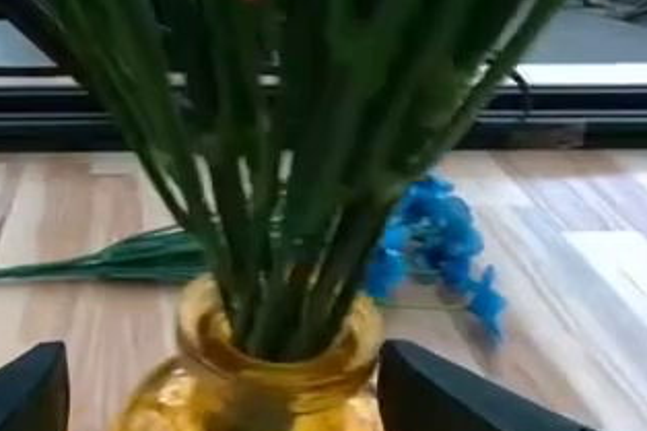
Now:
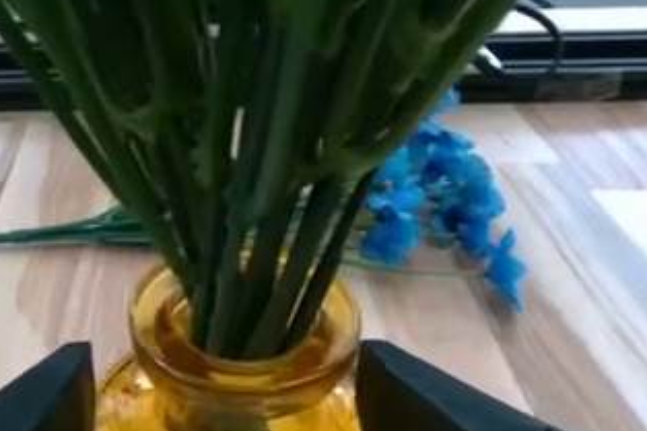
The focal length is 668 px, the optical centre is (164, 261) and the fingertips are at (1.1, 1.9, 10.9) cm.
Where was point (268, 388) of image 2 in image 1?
[301, 388]
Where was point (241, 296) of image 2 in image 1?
[281, 303]
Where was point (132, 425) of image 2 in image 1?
out of view
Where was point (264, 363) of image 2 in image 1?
[297, 366]
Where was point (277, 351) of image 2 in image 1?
[309, 354]
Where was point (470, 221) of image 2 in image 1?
[452, 259]
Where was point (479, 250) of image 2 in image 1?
[461, 285]
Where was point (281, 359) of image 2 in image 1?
[312, 362]
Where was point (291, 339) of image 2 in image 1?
[322, 343]
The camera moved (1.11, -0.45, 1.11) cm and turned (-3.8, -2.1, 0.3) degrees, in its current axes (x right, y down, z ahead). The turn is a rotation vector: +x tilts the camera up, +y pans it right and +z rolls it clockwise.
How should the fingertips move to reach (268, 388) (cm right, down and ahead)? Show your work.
Match in image 1: (301, 388)
Lens distortion: small
Corrected for the turn = (301, 388) rotated by (3.8, 2.1, -0.3) degrees = (326, 343)
Disparity in x = 326 - 268 = 58 px
Pixels from centre = 326 - 164 = 162 px
Depth = (focal length * move right - pixels from centre * move ahead) / disparity = (668 * 1.11 - 162 * 1.11) / 58 = (741.48 - 179.82) / 58 = 561.66 / 58 = 9.7 cm
Right of the camera = (x - centre x) * depth / focal length = (268 - 164) * 9.7 / 668 = 1.5 cm
Down from the camera = (y - centre y) * depth / focal length = (388 - 261) * 9.7 / 668 = 1.8 cm
From the fingertips = (right, down, depth) - fingertips = (1.5, 1.8, 9.7) - (1.1, 1.9, 10.9) = (0.4, -0.1, -1.2) cm
Between the fingers? yes
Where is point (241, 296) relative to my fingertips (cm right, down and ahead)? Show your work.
Match in image 1: (281, 303)
Lens distortion: small
Corrected for the turn = (281, 303) rotated by (3.8, 2.1, -0.3) degrees = (306, 258)
Disparity in x = 306 - 241 = 65 px
Pixels from centre = 306 - 164 = 142 px
Depth = (focal length * move right - pixels from centre * move ahead) / disparity = (668 * 1.11 - 142 * 1.11) / 65 = (741.48 - 157.62) / 65 = 583.86 / 65 = 9.0 cm
Right of the camera = (x - centre x) * depth / focal length = (241 - 164) * 9.0 / 668 = 1.0 cm
Down from the camera = (y - centre y) * depth / focal length = (296 - 261) * 9.0 / 668 = 0.5 cm
From the fingertips = (right, down, depth) - fingertips = (1.0, 0.5, 9.0) - (1.1, 1.9, 10.9) = (-0.1, -1.4, -1.9) cm
Between the fingers? no
